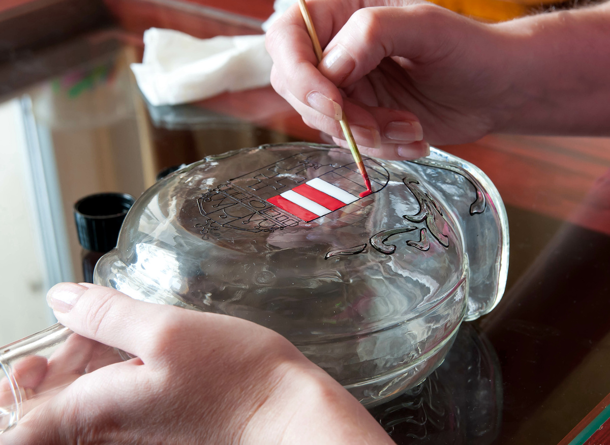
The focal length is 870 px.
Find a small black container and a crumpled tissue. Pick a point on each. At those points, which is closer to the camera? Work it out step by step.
Small black container: pixel (101, 219), depth ≈ 41.5 cm
Crumpled tissue: pixel (199, 66), depth ≈ 59.7 cm
Depths: 41.5 < 59.7
Closer to the camera: small black container
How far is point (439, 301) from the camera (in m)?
0.333
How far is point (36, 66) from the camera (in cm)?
65.5
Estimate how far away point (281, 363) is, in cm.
29.8
